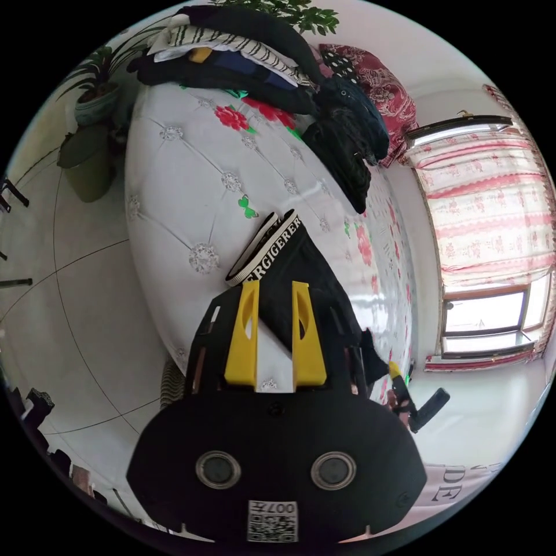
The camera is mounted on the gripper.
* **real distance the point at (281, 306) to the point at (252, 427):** 21.8 centimetres
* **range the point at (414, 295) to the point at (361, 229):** 195.1 centimetres
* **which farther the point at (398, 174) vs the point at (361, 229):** the point at (398, 174)
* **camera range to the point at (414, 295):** 178.0 centimetres
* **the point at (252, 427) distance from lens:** 4.0 centimetres
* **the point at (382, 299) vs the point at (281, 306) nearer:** the point at (281, 306)
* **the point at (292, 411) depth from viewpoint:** 4.5 centimetres
